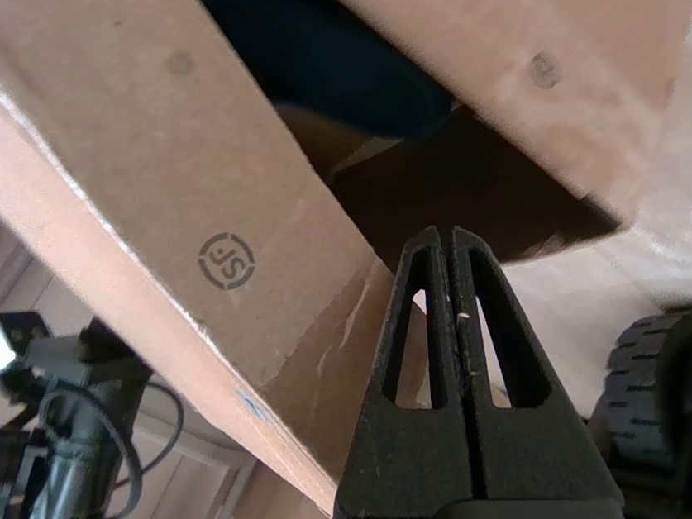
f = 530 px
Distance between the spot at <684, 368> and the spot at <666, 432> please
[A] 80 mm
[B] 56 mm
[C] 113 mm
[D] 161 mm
[B]

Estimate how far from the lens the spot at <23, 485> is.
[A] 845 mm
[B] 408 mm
[B]

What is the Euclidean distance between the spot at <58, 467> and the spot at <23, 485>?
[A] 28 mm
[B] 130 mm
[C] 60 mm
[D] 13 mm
[A]

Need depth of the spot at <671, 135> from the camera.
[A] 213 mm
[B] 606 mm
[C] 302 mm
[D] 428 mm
[C]

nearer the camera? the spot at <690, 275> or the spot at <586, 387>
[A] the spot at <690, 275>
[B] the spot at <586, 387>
[A]

